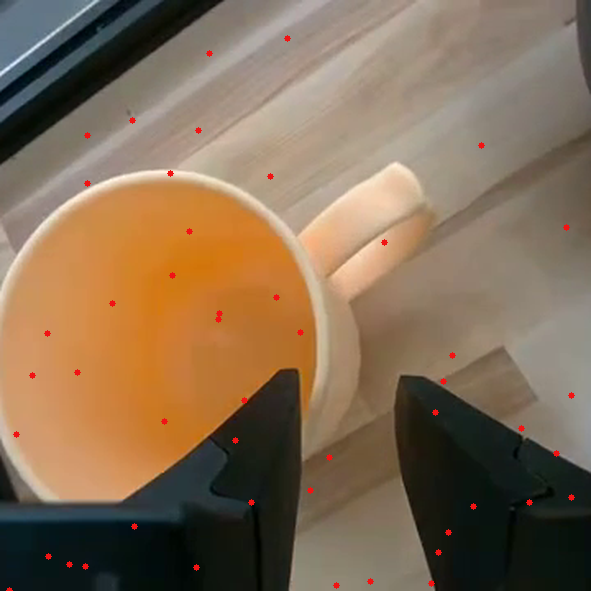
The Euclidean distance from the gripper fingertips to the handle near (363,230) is 4 centimetres.
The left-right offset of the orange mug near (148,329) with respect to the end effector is 6 centimetres to the left.
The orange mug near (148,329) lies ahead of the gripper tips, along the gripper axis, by 6 centimetres.
